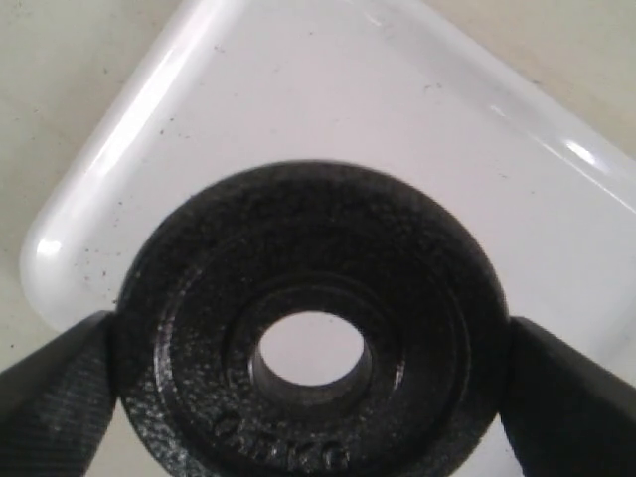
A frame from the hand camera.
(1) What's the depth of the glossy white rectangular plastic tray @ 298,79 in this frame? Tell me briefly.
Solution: Somewhere near 210mm.
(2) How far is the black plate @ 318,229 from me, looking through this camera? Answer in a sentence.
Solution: I'd estimate 91mm.
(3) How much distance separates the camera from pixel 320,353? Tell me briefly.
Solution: Maybe 95mm.
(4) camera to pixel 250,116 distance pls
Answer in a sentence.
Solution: I'd estimate 211mm.
